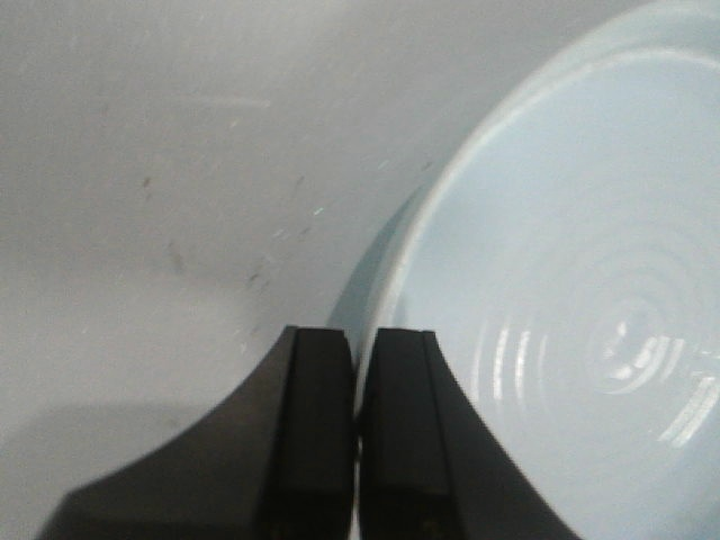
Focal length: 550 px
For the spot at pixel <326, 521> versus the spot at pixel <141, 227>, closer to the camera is the spot at pixel <326, 521>.
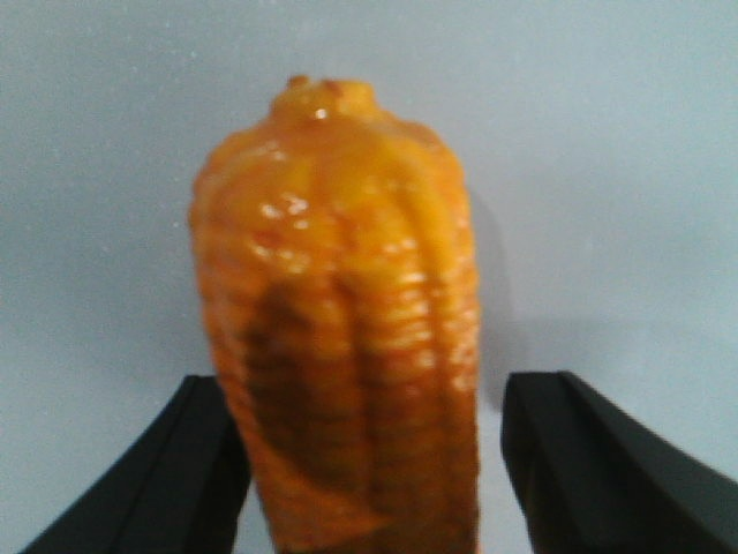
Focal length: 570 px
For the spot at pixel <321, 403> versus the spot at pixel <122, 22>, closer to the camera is the spot at pixel <321, 403>.
